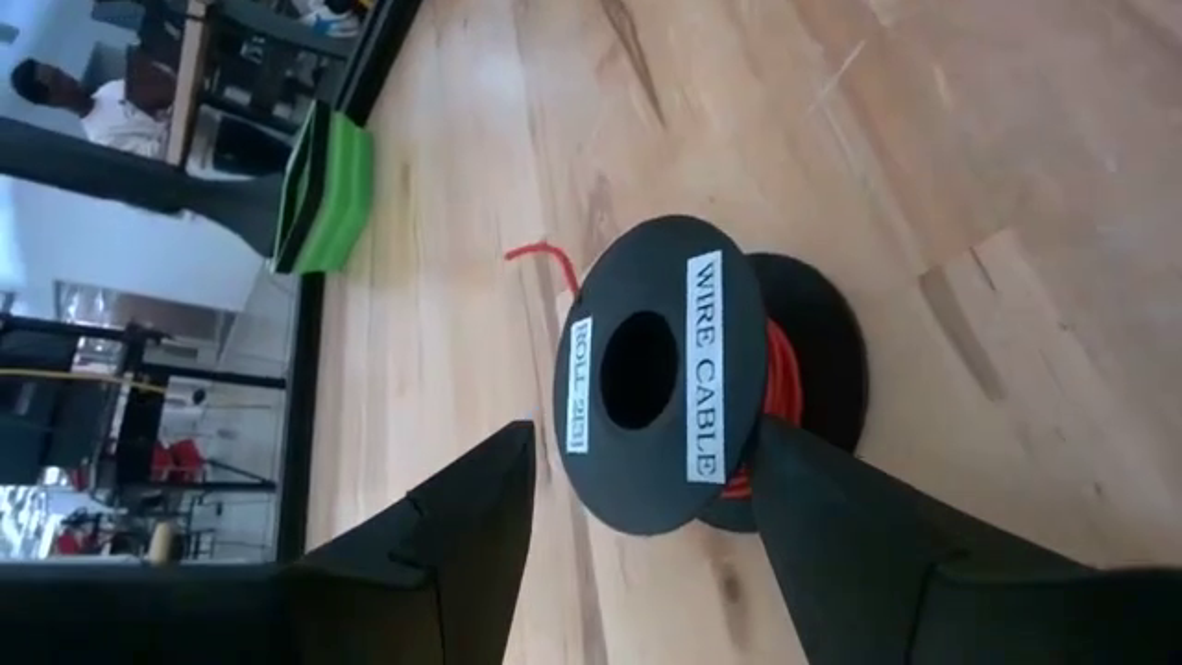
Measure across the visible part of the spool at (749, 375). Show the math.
True size ≈ 7.2 cm
Edges: (554, 375), (867, 375)
Size in pixels = 867 − 554 = 313 px
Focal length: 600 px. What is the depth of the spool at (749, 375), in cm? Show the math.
Depth = focal length × true size / size in pixels = 600 × 7.2 / 313 = 13.8 cm
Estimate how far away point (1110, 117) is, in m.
0.10
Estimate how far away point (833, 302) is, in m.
0.13
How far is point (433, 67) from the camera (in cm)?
41.3
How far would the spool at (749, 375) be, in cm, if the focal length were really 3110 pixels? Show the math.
Depth = focal length × true size / size in pixels = 3110 × 7.2 / 313 = 71.5 cm
